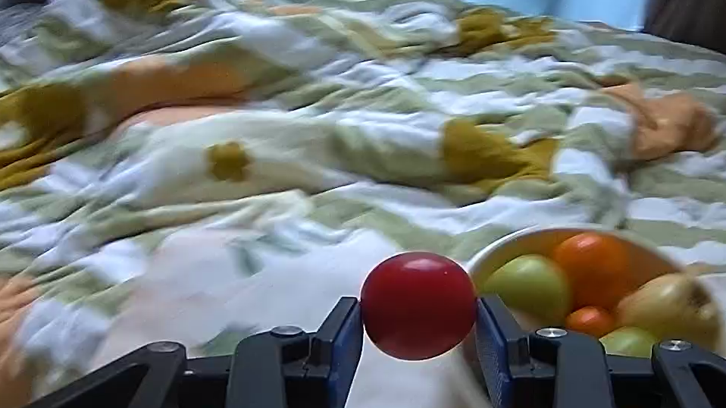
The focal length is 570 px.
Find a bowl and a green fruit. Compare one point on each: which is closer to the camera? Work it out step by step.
Bowl: pixel (535, 240), depth ≈ 40.2 cm
Green fruit: pixel (531, 284), depth ≈ 34.1 cm
Comparison: 34.1 < 40.2
Answer: green fruit
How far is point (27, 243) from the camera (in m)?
0.640
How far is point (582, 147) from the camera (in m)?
0.784
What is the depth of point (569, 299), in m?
0.345
